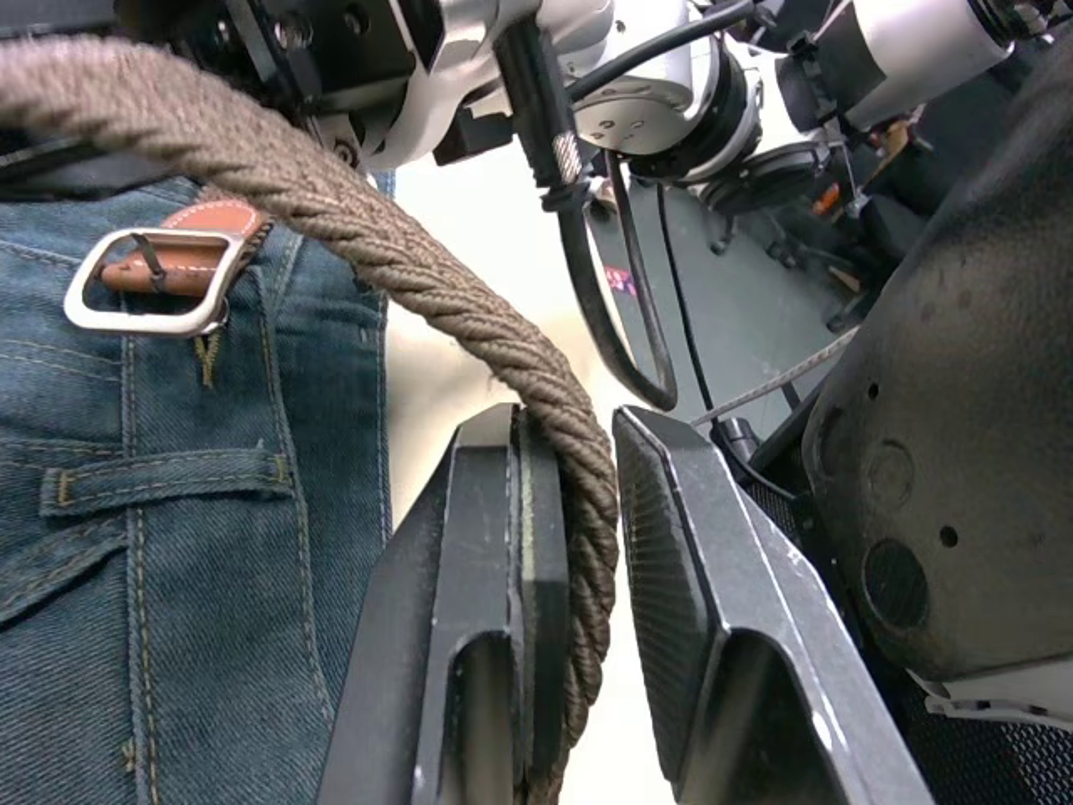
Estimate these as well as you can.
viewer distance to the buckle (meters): 0.195
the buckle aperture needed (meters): 0.047
